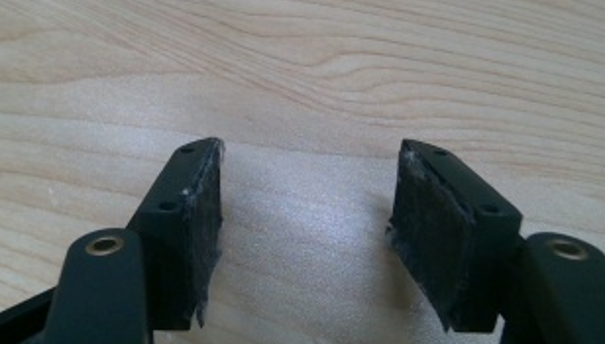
The z-distance from the camera to the surface at 59,152 is 5 inches.
The z-distance from the camera to the surface at 160,38 is 5 inches.
The z-distance from the camera to the surface at 287,16 is 6 inches.
The z-distance from the camera to the surface at 560,185 is 5 inches.
The z-distance from the camera to the surface at 162,103 is 5 inches.
The z-distance from the camera to the surface at 183,95 is 5 inches.
